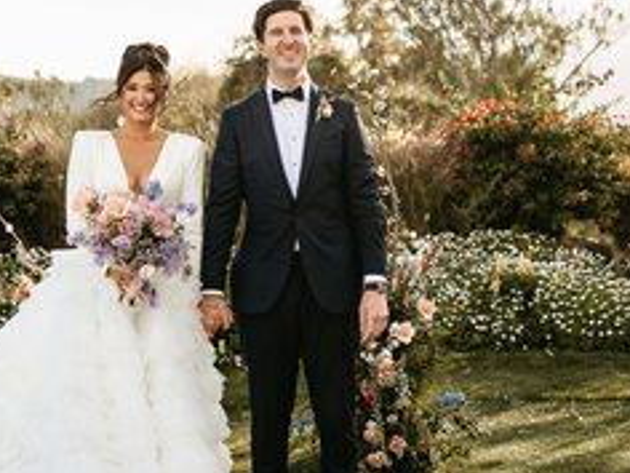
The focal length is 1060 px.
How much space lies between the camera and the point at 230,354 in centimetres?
865

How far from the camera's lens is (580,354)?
354 inches

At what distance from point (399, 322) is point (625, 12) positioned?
21.0m

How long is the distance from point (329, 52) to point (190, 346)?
64.4 ft

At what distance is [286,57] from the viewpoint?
13.5 ft

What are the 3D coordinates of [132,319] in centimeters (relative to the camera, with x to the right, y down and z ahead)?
(-75, 34, 432)

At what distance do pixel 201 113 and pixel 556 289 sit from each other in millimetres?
5619

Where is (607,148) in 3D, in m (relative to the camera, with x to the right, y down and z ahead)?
(3.19, -0.98, 12.06)

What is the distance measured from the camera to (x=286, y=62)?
4.12 metres

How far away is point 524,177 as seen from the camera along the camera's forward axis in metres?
12.0

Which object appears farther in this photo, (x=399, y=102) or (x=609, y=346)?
(x=399, y=102)

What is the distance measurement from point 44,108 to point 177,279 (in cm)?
961

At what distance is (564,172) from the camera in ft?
39.5

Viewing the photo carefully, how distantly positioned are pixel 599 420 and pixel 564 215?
530 cm

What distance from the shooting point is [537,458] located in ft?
20.1

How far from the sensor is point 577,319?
9123 mm

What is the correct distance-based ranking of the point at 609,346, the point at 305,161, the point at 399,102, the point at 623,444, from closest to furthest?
the point at 305,161, the point at 623,444, the point at 609,346, the point at 399,102

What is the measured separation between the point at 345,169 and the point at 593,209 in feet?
27.7

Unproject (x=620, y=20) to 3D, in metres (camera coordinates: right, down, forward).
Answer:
(6.87, -4.92, 24.65)

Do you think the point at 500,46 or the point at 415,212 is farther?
the point at 500,46

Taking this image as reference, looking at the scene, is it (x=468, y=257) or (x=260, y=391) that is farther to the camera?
(x=468, y=257)

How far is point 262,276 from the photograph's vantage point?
4150 mm

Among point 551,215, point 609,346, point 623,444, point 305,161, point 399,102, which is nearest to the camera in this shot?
point 305,161
